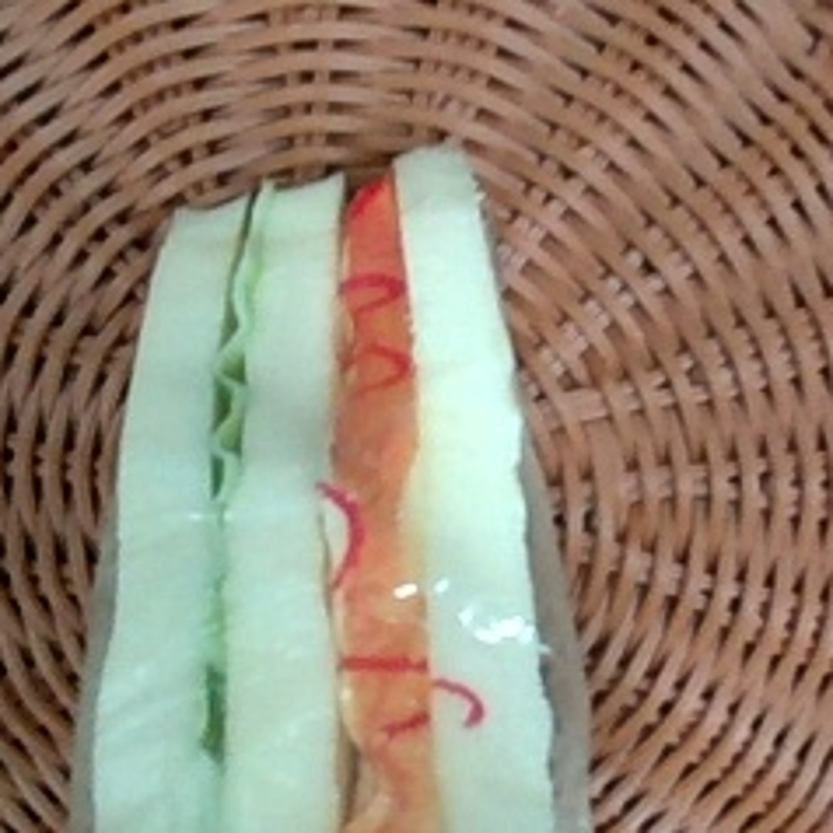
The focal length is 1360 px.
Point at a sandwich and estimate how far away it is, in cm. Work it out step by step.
Location: (330, 761)
Opposite edges: (85, 717), (579, 717)
Span in the image = 579 - 85 = 494 px
Actual span ≈ 5.5 cm
Distance = focal length * actual span / span in the image = 1360 * 5.5 / 494 = 15.1 cm
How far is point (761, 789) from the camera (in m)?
0.225
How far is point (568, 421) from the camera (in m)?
0.215
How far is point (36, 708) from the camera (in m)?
0.222
